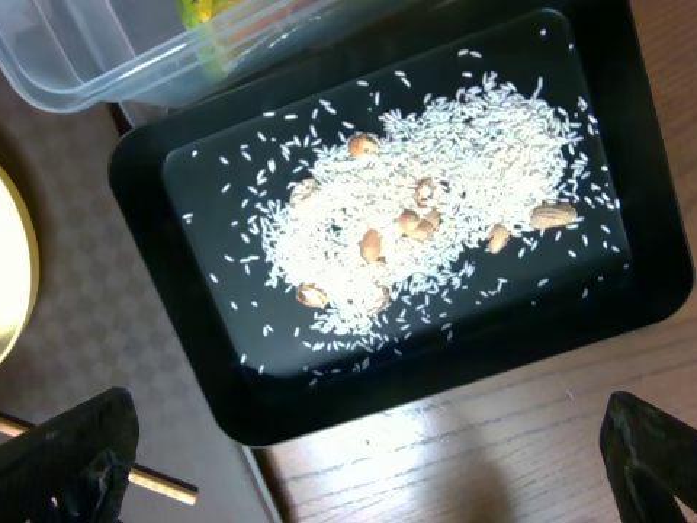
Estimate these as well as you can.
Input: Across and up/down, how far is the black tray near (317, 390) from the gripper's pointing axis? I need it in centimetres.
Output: left 3.0 centimetres, down 13.0 centimetres
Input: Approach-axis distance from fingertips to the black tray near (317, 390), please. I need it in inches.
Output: around 6.6 inches
